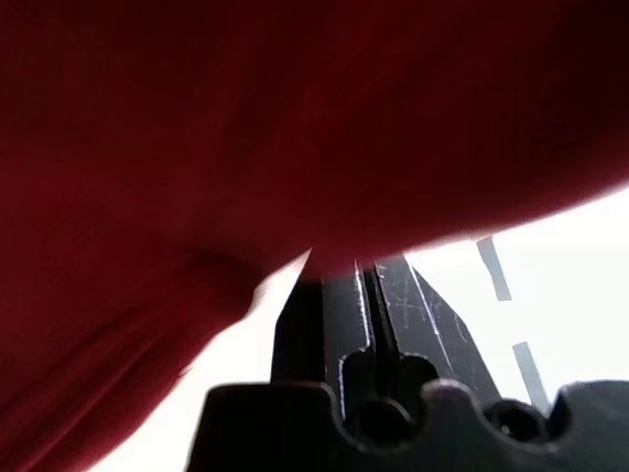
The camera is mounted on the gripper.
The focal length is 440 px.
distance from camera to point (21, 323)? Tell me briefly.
The depth of point (21, 323) is 12.3 centimeters.
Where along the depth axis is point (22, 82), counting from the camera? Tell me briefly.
Point (22, 82) has a depth from the camera of 10.6 centimeters.
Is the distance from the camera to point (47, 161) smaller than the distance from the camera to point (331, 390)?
Nope
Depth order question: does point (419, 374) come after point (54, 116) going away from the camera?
Nope
